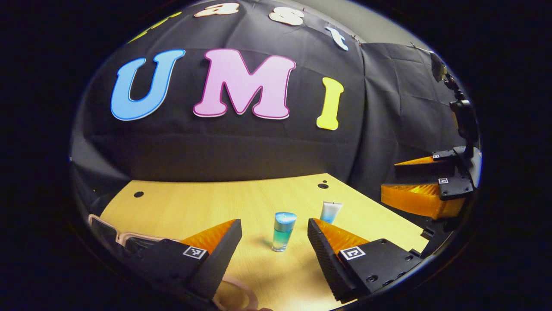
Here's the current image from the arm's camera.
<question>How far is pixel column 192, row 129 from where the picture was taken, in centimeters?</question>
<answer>42.2 cm.</answer>
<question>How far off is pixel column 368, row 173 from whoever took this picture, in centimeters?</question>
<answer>74.9 cm.</answer>
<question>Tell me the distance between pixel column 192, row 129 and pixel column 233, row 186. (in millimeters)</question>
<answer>315 mm.</answer>
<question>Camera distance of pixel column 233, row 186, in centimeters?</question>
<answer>56.4 cm.</answer>
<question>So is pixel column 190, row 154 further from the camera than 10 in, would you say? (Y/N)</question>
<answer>Y.</answer>
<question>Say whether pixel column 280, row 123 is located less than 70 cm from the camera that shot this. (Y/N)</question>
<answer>Y.</answer>
